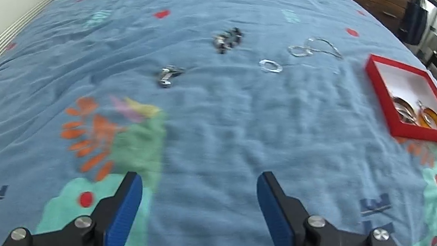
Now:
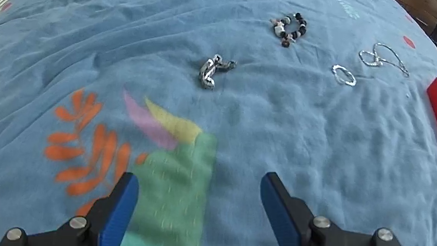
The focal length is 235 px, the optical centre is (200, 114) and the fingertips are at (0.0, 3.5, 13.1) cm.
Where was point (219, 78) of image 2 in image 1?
[173, 80]
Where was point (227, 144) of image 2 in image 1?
[175, 116]
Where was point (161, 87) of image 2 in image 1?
[134, 89]
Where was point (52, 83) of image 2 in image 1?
[62, 95]
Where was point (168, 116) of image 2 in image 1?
[138, 104]
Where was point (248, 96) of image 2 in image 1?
[190, 88]
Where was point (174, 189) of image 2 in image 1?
[143, 143]
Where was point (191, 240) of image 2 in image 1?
[153, 172]
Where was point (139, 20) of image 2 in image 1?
[118, 49]
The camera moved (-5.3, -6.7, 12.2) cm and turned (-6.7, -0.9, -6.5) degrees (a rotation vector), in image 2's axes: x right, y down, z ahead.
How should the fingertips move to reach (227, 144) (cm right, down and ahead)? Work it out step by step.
Same point in image 1: (175, 116)
Lens distortion: small
Without the rotation = (175, 116) rotated by (6.7, 0.9, 6.5) degrees = (180, 86)
Shift in y = 86 - 144 = -58 px
Pixels from centre = 86 - 114 = -28 px
Depth = (focal length · move down - pixels from centre · move ahead) / shift = (235 · (-6.7) - (-28) · 12.2) / (-58) = (-1574.5 - (-341.6)) / (-58) = -1232.9 / (-58) = 21.3 cm
Right of the camera = (x - centre x) · depth / focal length = (227 - 200) · 21.3 / 235 = 2.4 cm
Down from the camera = (y - centre y) · depth / focal length = (144 - 114) · 21.3 / 235 = 2.7 cm
Offset = (right, down, depth) - fingertips = (2.4, 2.7, 21.3) - (0.0, 3.5, 13.1) = (2.4, -0.8, 8.2) cm
Is that point where the fingertips would close? no
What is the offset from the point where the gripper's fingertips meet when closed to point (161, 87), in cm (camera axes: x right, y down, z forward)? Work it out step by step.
Same point in image 1: (134, 89)
Lens distortion: small
Without the rotation = (134, 89) rotated by (6.7, 0.9, 6.5) degrees = (141, 54)
Shift in y = 54 - 87 = -33 px
Pixels from centre = 54 - 114 = -60 px
Depth = (focal length · move down - pixels from centre · move ahead) / shift = (235 · (-6.7) - (-60) · 12.2) / (-33) = (-1574.5 - (-732)) / (-33) = -842.5 / (-33) = 25.5 cm
Right of the camera = (x - centre x) · depth / focal length = (161 - 200) · 25.5 / 235 = -4.2 cm
Down from the camera = (y - centre y) · depth / focal length = (87 - 114) · 25.5 / 235 = -2.9 cm
Offset = (right, down, depth) - fingertips = (-4.2, -2.9, 25.5) - (0.0, 3.5, 13.1) = (-4.2, -6.4, 12.4) cm
Is that point where the fingertips would close? no
